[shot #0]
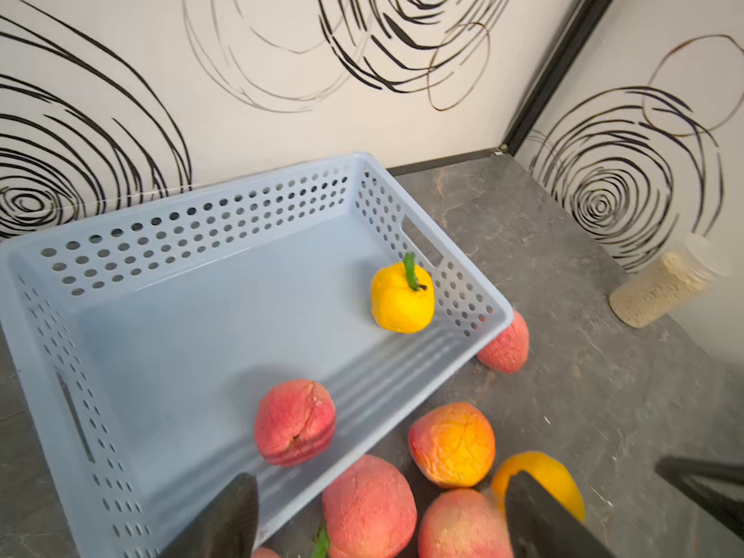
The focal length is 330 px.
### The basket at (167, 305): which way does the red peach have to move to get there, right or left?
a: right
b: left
b

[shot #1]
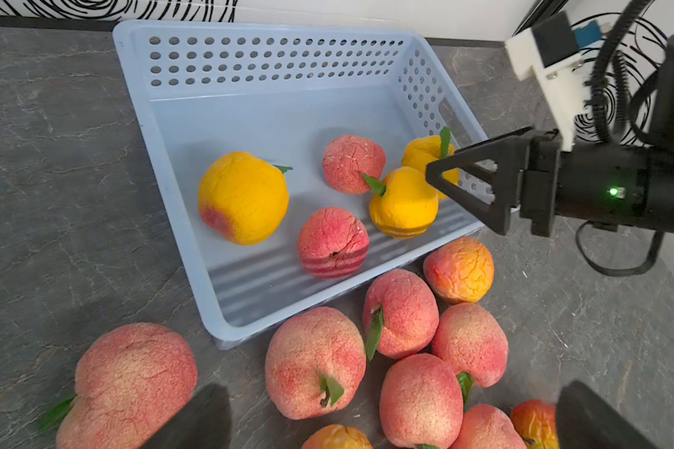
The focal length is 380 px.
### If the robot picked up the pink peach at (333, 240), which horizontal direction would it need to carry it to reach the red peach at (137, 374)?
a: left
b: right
a

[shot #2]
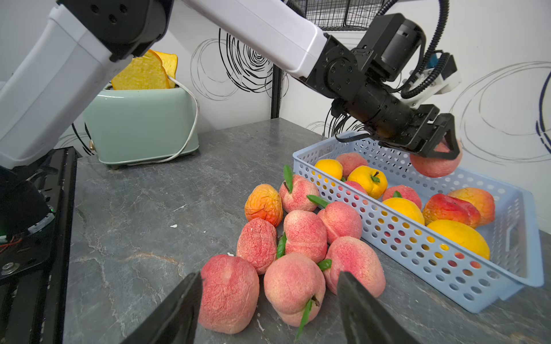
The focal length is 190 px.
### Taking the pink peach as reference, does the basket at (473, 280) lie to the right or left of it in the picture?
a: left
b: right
b

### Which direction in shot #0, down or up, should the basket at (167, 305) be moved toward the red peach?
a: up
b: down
b

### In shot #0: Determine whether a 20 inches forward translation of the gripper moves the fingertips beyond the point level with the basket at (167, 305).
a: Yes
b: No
a

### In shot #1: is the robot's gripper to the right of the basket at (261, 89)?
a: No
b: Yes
b

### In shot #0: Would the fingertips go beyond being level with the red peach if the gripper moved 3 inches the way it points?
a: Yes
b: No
b

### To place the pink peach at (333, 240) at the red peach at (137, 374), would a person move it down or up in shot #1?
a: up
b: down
b

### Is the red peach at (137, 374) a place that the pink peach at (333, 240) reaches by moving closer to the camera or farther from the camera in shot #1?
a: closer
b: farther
a

